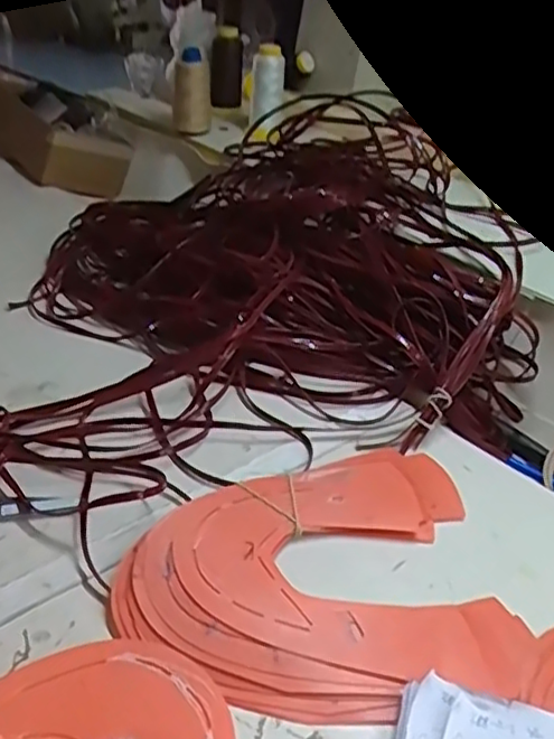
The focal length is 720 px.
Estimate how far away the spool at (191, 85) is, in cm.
106.3
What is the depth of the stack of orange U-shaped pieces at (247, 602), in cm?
50.1
